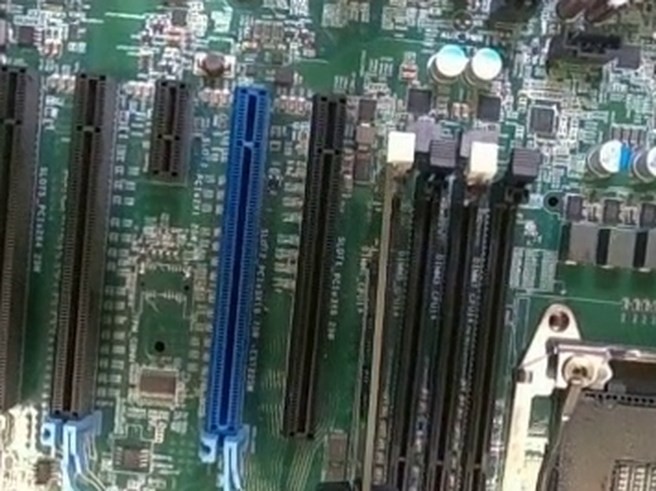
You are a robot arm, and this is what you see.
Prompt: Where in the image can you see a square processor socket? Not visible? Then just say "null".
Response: <651, 482>

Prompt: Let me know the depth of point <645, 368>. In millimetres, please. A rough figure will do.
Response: 200 mm

